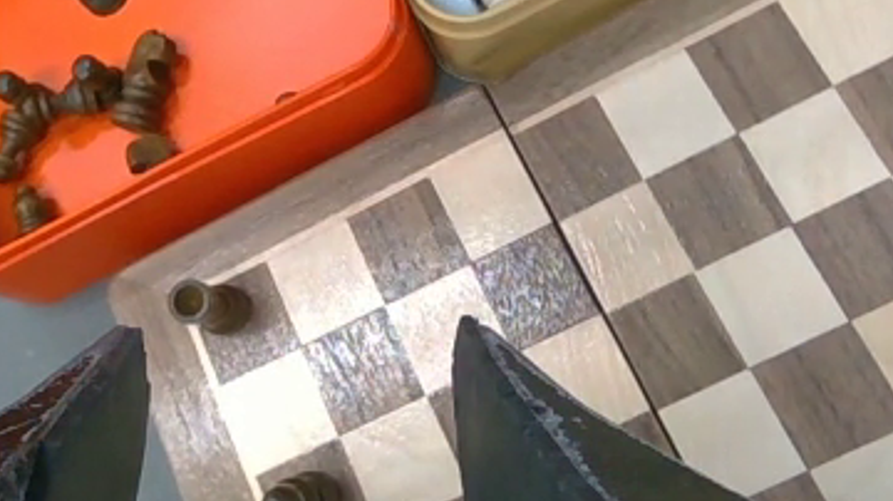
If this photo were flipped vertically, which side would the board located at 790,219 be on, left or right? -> Right
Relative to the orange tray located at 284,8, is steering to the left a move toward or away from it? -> Toward
